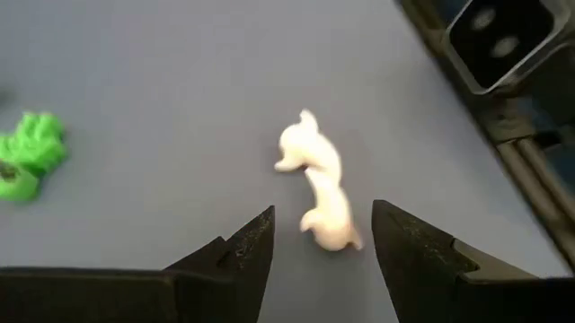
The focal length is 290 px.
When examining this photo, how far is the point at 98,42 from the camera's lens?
15.1cm

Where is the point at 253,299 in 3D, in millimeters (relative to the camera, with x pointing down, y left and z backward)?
(36, 10, -78)

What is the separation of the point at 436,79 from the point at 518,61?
4.4cm

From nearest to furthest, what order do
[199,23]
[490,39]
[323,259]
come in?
[323,259] < [490,39] < [199,23]

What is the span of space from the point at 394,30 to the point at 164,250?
0.18 metres

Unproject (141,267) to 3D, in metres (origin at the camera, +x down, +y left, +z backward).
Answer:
(0.036, 0.052, -0.101)

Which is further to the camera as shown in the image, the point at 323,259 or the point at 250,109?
the point at 250,109

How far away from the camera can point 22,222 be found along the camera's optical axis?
104 millimetres

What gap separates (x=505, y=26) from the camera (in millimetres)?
124

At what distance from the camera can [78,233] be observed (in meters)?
0.10

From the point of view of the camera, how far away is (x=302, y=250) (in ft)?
0.36

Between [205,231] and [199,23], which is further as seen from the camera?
[199,23]

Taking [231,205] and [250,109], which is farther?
[250,109]

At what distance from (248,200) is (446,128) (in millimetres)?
105

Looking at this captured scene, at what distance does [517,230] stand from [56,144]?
0.630 ft

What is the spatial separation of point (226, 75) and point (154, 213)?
7.7 cm

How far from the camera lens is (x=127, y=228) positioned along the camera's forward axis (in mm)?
107

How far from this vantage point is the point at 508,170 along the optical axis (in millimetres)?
135

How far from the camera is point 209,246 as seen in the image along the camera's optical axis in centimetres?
7.1

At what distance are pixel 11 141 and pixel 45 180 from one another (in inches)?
0.73

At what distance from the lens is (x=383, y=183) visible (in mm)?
126

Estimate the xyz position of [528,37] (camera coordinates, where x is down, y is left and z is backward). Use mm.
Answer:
(-51, -96, -116)

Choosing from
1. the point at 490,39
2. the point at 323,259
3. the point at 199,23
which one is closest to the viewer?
the point at 323,259
